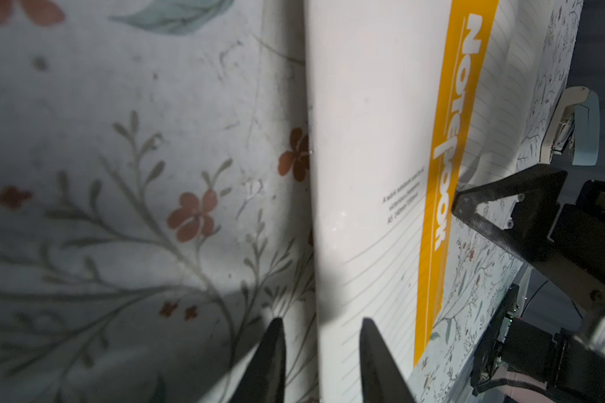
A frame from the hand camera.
Distance of the notebook at (405,22) from the gripper fingertips?
A) 10.3 cm
B) 6.6 cm
C) 16.1 cm
A) 10.3 cm
How distant is the orange strip at (475,0) from the gripper fingertips?
A) 16.0 cm
B) 8.9 cm
C) 4.9 cm
A) 16.0 cm
